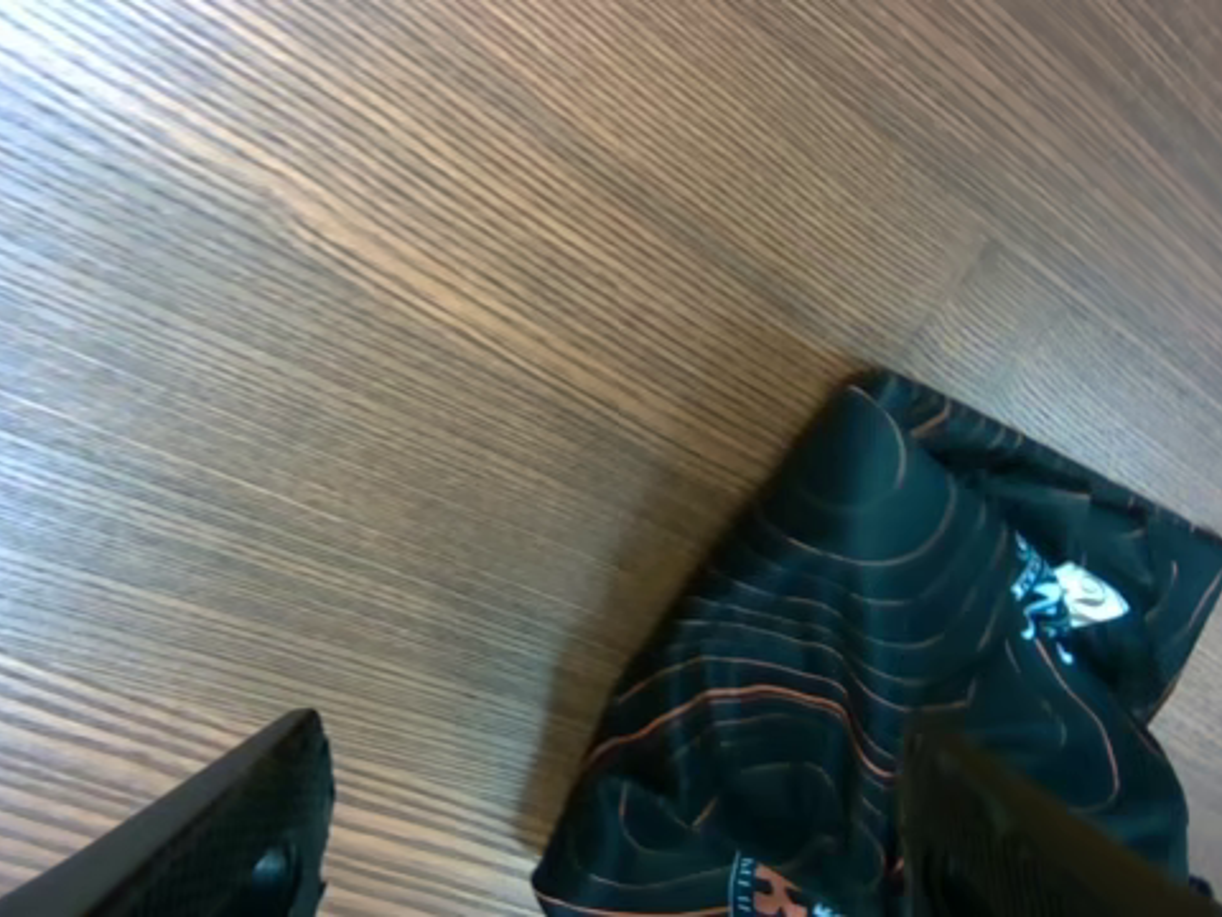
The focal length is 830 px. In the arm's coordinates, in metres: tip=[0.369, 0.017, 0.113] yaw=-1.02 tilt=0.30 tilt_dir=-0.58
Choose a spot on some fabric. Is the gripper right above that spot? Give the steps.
Fabric: pixel (849, 622)
Spot straight below the gripper: (480, 435)
Error right in the image ≈ 0.095 m
Error up in the image ≈ -0.052 m
Image right, in the arm's axes = (cos(yaw), sin(yaw)) = (cos(-1.02), sin(-1.02)) = (0.523, -0.852)
Image up, in the arm's axes = (-sin(yaw), cos(yaw)) = (0.852, 0.523)
Move = error right × image right + error up × image up = 0.095 × (0.523, -0.852) + (-0.052) × (0.852, 0.523) = (0.005, -0.108) m
Goal = tip + move = (0.369, 0.017) + (0.005, -0.108) = (0.374, -0.091) m
Distance to move = √(0.005² + (-0.108)²) = 0.108 m
Lined up (within 0.02 m)? 0.108 ≥ 0.02, so no
